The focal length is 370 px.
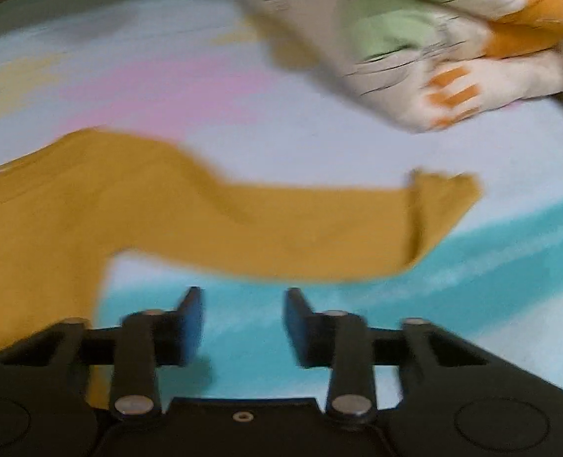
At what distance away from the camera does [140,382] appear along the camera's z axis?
6.3 cm

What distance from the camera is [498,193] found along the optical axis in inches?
13.81

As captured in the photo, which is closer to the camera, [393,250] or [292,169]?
[393,250]

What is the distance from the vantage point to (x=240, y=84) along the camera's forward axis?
0.45 metres

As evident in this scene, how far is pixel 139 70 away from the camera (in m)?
0.47

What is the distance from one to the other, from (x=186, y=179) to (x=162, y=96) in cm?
16.5

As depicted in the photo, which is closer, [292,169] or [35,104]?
[292,169]

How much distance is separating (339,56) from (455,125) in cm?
17.1

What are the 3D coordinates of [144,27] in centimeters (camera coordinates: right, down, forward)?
(-24.2, -36.4, 56.5)

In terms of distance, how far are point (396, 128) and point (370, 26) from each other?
12.4cm

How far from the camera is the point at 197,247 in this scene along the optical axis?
11.58 inches

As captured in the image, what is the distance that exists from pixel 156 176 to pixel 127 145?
5.9cm

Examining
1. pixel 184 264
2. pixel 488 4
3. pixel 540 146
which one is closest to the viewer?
pixel 184 264

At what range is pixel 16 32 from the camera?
592mm

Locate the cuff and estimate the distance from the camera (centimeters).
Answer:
(444, 200), 33.5 centimeters

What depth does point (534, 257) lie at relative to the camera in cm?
30.0

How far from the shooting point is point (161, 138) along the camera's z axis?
378 mm

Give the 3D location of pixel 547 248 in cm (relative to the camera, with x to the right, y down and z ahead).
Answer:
(27.5, 2.2, 30.7)
